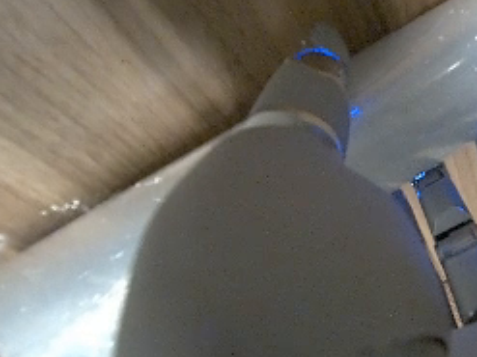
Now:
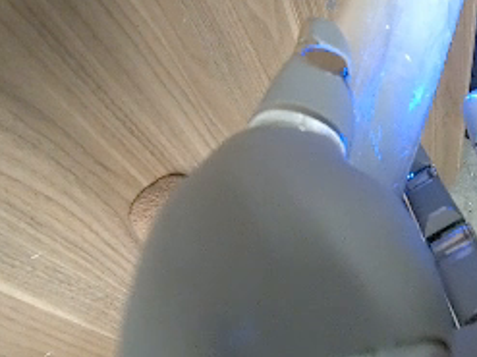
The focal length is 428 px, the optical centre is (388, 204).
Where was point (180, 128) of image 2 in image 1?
out of view
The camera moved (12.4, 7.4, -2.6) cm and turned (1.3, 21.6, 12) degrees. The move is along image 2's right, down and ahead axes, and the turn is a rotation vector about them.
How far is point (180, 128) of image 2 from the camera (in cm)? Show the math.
Match in image 1: out of view, so can't triangulate
Estimated depth: about 33.4 cm
